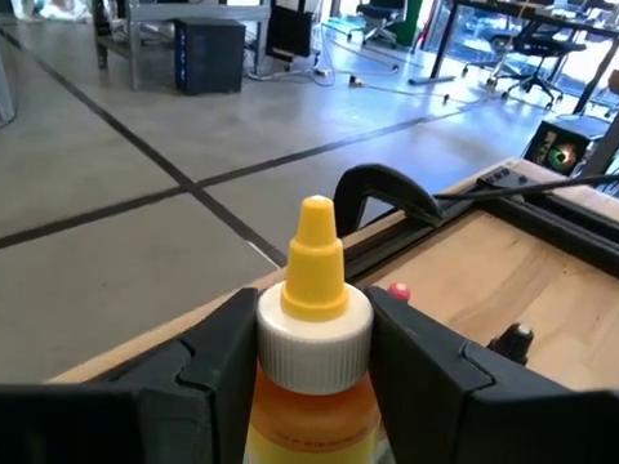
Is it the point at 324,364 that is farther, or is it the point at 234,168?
the point at 234,168

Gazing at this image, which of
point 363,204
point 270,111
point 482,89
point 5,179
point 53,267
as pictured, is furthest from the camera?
point 482,89

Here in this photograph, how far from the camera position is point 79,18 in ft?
13.601

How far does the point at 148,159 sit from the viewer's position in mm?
2081

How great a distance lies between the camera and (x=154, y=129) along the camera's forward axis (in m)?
2.375

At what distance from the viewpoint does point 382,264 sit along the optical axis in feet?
1.112

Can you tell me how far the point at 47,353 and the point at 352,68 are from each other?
3645 millimetres

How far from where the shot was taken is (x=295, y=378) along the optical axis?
0.293 ft

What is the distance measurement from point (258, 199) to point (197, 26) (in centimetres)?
142.5

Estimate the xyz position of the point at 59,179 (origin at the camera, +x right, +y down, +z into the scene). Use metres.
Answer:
(-1.135, -0.238, 1.809)

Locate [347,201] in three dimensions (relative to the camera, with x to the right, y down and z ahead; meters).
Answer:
(0.036, -0.029, 0.406)

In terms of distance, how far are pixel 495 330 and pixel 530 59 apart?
4.240m

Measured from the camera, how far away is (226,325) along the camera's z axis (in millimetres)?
80

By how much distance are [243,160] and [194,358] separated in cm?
221.0

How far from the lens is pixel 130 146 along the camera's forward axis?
2.170m

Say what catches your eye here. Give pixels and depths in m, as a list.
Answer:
- yellow food coloring bottle (311, 338): 0.086 m
- black clamp (378, 193): 0.382 m

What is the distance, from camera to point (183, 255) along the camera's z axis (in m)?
1.518
